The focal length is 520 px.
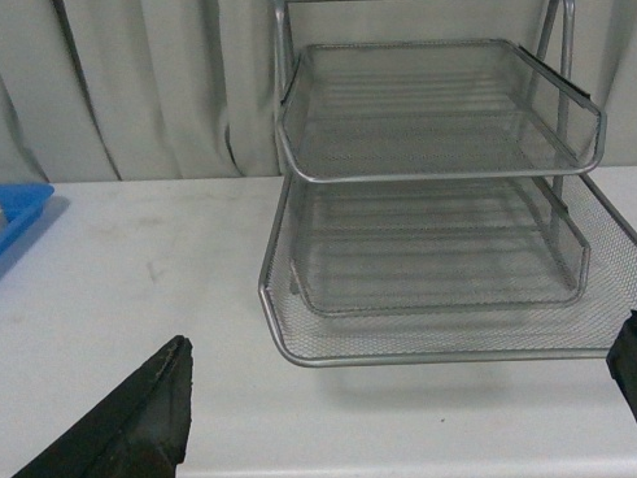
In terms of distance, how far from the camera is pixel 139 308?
1.747 feet

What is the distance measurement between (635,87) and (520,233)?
26.1 centimetres

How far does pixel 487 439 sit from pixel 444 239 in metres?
0.264

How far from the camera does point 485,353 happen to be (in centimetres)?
31.0

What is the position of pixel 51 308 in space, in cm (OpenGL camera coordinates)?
(-27.2, -7.1, -53.9)

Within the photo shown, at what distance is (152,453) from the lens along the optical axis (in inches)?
3.29

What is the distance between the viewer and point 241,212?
0.682 metres

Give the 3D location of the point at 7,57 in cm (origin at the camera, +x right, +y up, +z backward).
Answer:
(-38.7, 22.6, -64.7)

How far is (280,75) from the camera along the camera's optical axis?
511 mm

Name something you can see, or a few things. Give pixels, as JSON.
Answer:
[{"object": "rack", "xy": [444, 164]}]

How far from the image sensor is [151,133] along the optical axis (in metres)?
0.713

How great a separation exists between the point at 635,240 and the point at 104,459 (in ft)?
1.187

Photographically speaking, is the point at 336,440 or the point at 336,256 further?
the point at 336,256

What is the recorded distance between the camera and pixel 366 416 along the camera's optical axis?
407mm

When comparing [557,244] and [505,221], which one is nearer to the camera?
[557,244]

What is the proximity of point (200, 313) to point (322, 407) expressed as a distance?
0.555ft

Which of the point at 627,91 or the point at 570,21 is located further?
the point at 627,91

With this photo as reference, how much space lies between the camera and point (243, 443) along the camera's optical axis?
393 mm
